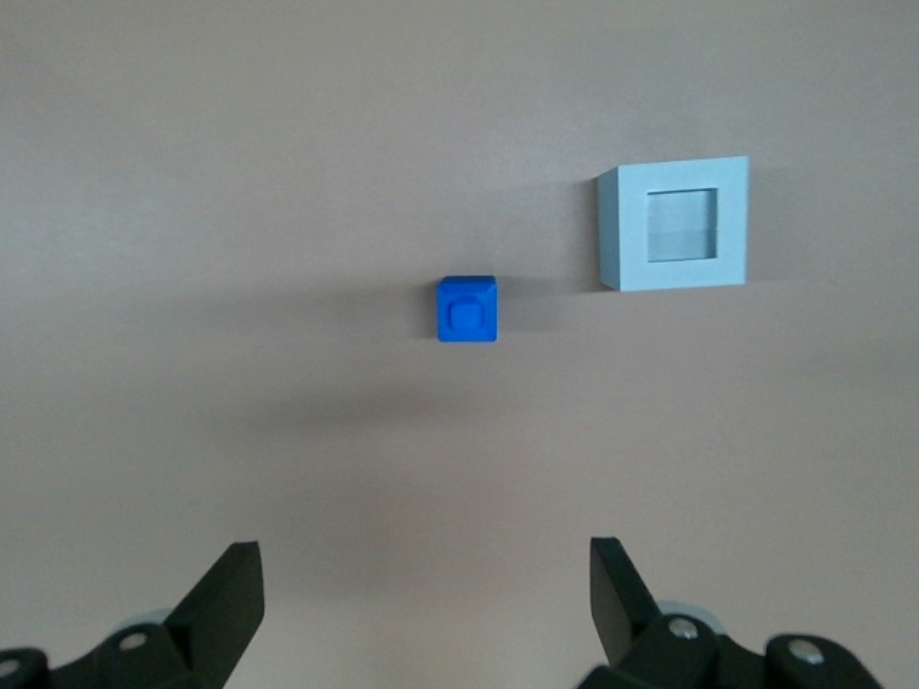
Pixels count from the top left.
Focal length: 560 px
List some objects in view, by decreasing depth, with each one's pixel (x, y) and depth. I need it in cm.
1. blue block: [467, 306], 41.2 cm
2. blue block: [679, 224], 40.7 cm

